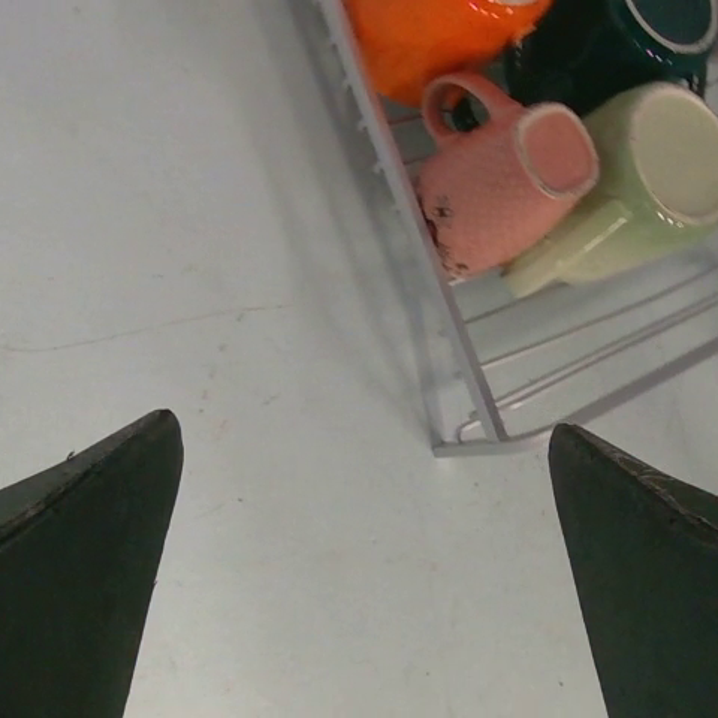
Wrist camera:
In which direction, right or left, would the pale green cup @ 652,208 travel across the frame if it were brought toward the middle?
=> left
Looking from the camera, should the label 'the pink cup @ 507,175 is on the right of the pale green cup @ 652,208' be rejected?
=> yes
